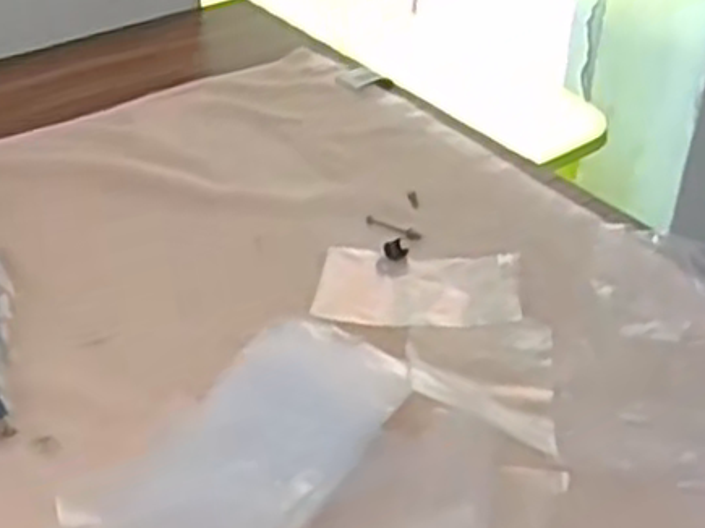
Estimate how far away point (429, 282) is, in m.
0.632
